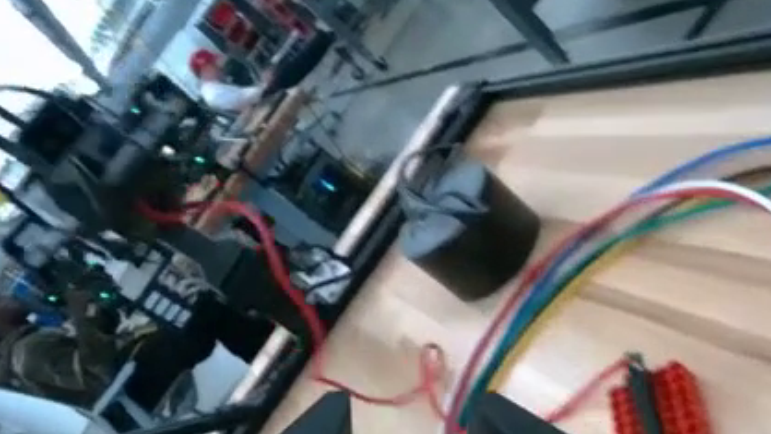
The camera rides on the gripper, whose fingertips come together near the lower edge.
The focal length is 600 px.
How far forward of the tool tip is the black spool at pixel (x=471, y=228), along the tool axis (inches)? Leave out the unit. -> 14.8
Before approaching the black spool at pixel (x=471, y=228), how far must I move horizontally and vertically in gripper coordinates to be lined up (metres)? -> 0.077 to the right, then 0.053 down
